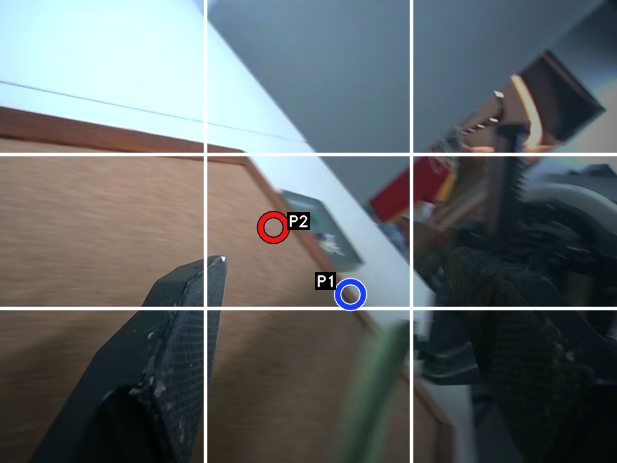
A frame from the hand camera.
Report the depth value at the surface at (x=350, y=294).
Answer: Close to 31.7 centimetres.
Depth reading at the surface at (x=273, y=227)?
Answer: It's 30.0 centimetres away.
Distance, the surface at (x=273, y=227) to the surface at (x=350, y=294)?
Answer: Approximately 8.6 centimetres.
